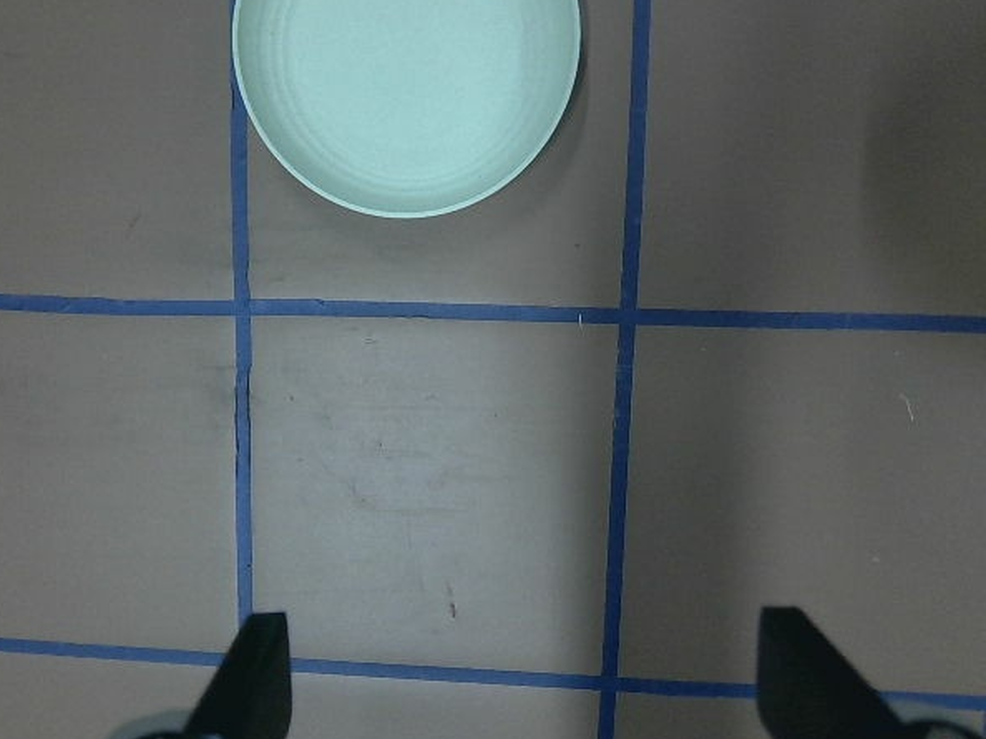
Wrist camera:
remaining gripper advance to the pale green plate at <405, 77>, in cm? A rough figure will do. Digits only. 32
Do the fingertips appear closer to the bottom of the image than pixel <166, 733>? no
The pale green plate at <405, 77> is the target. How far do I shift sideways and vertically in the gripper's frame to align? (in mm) left 45 / up 190
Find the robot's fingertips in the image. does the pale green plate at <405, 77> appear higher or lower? higher
